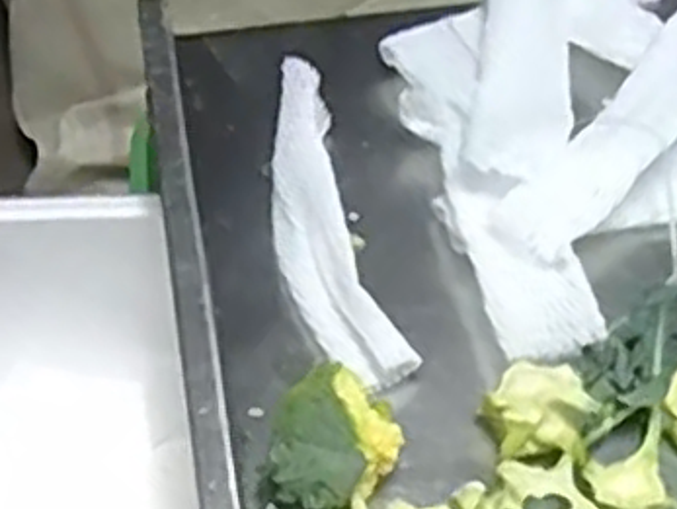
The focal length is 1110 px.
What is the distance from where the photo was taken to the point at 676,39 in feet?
2.487

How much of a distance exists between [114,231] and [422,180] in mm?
282

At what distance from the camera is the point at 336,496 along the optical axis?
0.575 meters

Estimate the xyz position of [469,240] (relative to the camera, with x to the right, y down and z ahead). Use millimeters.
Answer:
(82, -8, 701)

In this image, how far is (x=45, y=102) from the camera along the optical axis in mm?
1633

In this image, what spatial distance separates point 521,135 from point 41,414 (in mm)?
497

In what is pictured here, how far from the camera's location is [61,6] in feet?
5.157

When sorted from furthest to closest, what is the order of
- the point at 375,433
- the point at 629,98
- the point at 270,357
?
the point at 629,98, the point at 270,357, the point at 375,433

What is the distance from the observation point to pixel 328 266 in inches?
27.28

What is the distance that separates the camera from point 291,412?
593 millimetres

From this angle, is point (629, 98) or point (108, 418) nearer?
point (629, 98)

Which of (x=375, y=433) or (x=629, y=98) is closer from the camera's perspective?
(x=375, y=433)

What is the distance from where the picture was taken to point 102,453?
3.241 ft

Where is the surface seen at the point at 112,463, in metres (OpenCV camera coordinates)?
(-0.204, 0.188, 0.991)

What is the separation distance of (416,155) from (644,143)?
0.530 feet

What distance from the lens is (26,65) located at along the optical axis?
1634 millimetres

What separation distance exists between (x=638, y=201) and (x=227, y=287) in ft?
0.902

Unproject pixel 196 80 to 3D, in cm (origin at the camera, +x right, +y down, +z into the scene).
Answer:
(-10.2, -12.3, 81.9)

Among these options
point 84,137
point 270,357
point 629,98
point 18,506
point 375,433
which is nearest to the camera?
point 375,433

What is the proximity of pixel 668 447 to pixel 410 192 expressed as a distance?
25.4 centimetres

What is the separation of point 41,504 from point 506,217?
0.528m

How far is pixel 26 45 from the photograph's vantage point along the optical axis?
5.302ft
